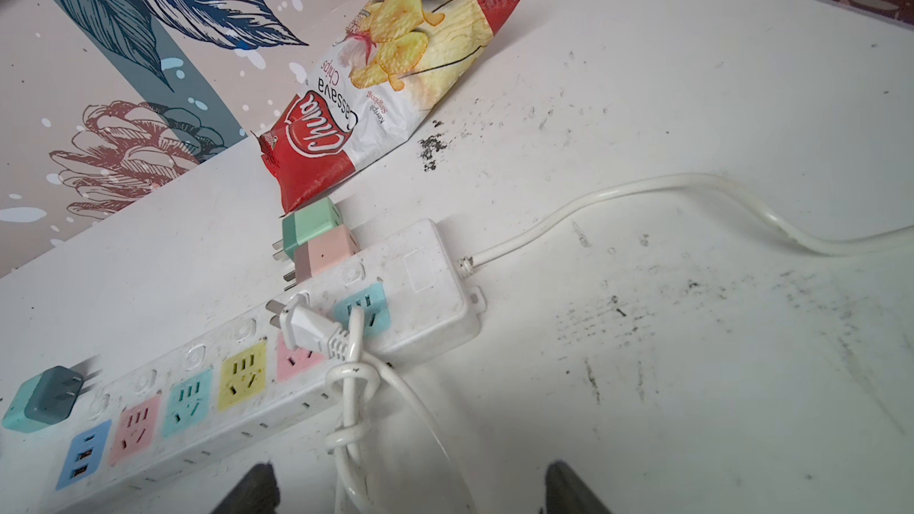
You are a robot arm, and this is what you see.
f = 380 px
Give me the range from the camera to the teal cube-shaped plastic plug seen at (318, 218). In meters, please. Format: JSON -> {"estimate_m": 0.308}
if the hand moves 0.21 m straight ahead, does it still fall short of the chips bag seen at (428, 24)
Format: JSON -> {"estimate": true}
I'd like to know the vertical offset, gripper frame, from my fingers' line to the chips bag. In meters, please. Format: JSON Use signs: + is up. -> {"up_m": 0.110}
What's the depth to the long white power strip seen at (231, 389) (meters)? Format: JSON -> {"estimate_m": 0.237}
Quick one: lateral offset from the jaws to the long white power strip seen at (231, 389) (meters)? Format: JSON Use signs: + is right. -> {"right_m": -0.108}
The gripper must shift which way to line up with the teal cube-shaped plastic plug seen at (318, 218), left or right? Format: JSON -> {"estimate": "left"}
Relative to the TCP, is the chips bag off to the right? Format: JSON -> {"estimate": true}
